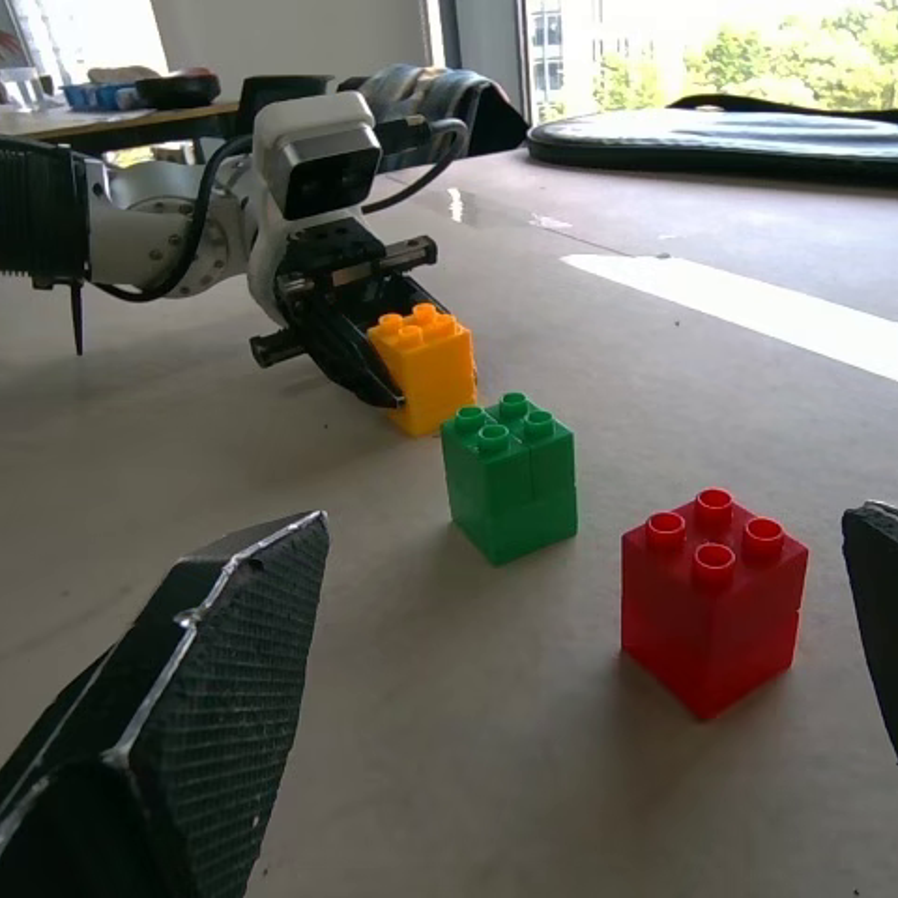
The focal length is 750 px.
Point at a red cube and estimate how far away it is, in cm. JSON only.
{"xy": [713, 571], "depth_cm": 15.2}
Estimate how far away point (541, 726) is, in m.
0.17
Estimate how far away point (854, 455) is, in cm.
26.1
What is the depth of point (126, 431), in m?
0.31
